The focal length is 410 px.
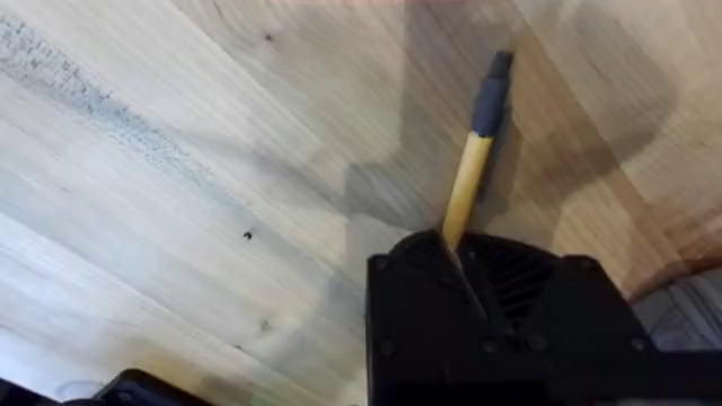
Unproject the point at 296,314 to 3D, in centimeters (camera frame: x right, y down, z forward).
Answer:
(-3.6, 6.2, 23.8)

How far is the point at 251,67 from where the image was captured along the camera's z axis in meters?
0.163

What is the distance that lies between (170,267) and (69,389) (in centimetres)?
14.1

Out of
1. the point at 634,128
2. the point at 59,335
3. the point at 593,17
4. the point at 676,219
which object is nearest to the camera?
the point at 593,17

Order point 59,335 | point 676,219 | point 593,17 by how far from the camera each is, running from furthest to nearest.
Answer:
point 59,335, point 676,219, point 593,17

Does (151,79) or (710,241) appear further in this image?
(710,241)

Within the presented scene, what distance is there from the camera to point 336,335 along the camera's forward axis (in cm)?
24.9

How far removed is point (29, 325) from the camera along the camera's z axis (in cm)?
24.0

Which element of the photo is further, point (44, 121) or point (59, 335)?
point (59, 335)

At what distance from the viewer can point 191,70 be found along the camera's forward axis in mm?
163

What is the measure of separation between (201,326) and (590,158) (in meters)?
0.226

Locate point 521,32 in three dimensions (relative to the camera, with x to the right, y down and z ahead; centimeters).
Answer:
(6.3, -6.7, 15.8)

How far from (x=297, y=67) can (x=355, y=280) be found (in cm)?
11.6

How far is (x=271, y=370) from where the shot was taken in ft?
0.872

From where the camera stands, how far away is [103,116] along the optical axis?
17.3 centimetres

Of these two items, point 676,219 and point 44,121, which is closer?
point 44,121

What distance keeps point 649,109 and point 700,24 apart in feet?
0.113

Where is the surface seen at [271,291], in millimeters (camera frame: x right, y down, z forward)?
(-48, 47, 228)

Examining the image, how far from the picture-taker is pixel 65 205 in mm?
196

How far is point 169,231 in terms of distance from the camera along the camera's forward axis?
20.5 centimetres

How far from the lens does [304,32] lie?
0.157 metres

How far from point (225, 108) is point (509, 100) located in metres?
0.119

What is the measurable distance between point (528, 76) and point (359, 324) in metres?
0.160
